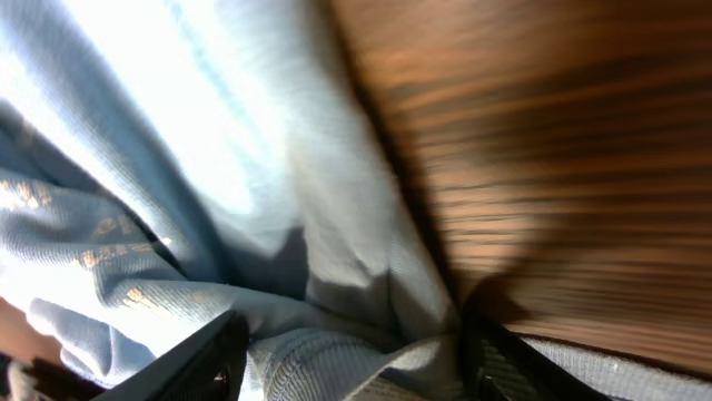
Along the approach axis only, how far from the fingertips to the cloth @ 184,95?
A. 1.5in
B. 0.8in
B. 0.8in
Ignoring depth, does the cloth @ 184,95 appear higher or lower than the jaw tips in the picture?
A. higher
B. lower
A. higher
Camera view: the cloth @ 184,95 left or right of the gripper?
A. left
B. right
A. left
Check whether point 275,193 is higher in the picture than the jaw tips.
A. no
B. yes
B. yes
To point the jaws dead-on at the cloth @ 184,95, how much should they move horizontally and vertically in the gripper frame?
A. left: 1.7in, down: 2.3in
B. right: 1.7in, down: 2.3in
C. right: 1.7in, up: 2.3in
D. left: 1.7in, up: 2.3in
D. left: 1.7in, up: 2.3in
